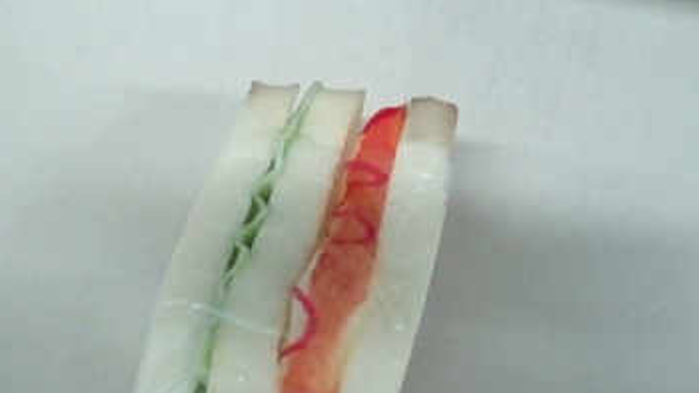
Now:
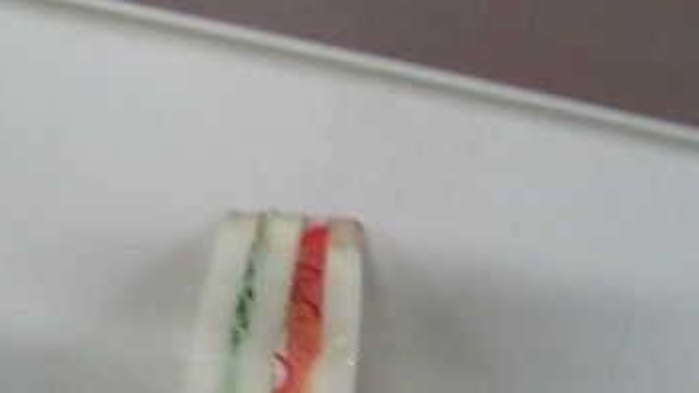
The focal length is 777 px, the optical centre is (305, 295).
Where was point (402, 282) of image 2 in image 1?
[501, 218]
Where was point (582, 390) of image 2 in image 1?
out of view
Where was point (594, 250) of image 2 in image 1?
out of view
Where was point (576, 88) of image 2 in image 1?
out of view
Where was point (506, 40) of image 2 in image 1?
out of view
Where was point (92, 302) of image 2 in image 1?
[130, 258]
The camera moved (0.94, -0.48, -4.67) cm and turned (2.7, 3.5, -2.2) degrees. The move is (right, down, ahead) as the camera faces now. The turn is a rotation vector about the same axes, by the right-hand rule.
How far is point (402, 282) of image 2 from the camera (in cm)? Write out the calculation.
Match in image 1: (501, 218)
Lens distortion: small
Corrected for the turn = (501, 218) rotated by (-2.7, -3.5, 2.2) degrees = (453, 262)
Shift in x = 453 − 402 = 51 px
Pixels from centre = 453 − 305 = 148 px
Depth = (focal length × move right − pixels from centre × move ahead) ÷ shift = (777 × 0.94 − 148 × (-4.67)) ÷ 51 = (730.38 − (-691.16)) ÷ 51 = 1421.54 ÷ 51 = 27.9 cm
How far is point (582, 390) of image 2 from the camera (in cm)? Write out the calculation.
Match in image 1: out of view, so can't triangulate
Depth ≈ 28.6 cm
